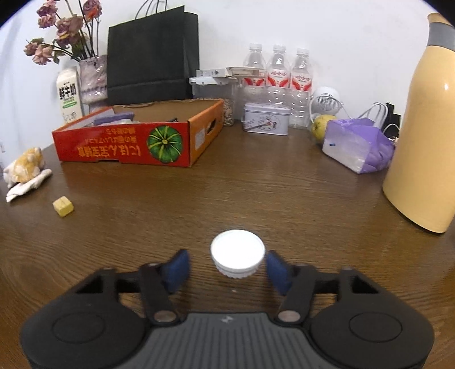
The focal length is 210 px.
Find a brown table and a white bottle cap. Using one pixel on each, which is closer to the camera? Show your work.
Brown table: at (284, 193), depth ~ 25.5 cm
White bottle cap: at (237, 251), depth ~ 15.5 cm
Depths: 15.5 < 25.5
Closer to the camera: white bottle cap
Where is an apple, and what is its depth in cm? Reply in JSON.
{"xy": [319, 126], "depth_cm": 38.8}
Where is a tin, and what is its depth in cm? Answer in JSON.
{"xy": [267, 121], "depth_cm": 44.0}
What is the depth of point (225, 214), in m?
0.219
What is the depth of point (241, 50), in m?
0.460
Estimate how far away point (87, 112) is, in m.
0.530
